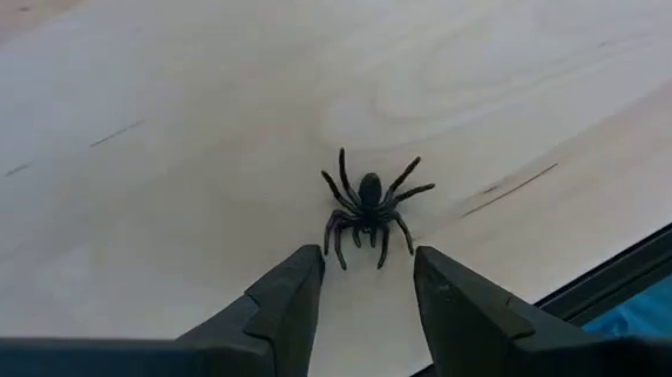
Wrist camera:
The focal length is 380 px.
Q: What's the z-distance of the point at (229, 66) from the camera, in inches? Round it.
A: About 3 in
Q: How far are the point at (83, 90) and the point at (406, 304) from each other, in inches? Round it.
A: About 4 in
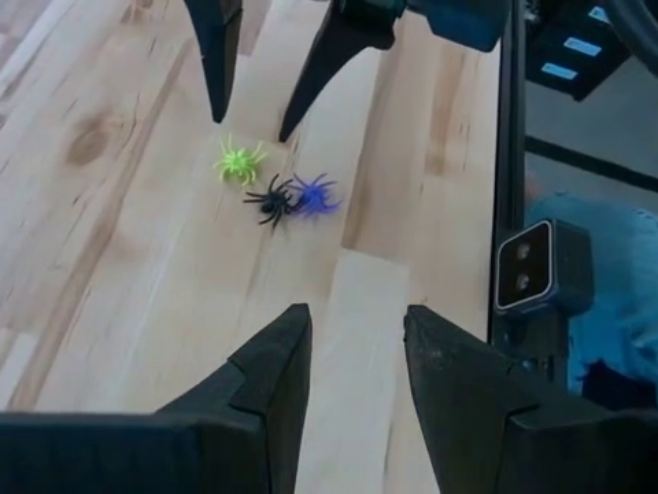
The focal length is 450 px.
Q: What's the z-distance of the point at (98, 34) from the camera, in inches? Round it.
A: About 11 in
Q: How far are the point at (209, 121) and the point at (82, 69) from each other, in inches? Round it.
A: About 3 in
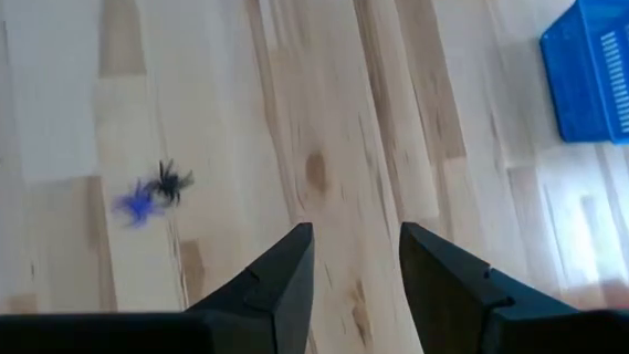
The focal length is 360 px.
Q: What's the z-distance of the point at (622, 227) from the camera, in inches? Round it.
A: About 15 in
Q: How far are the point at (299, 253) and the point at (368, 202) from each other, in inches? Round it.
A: About 9 in
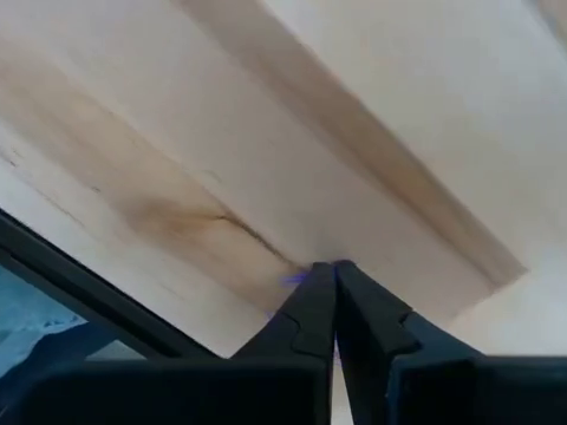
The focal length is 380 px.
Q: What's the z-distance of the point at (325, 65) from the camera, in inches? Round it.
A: About 3 in
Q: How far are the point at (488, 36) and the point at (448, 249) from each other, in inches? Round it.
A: About 2 in
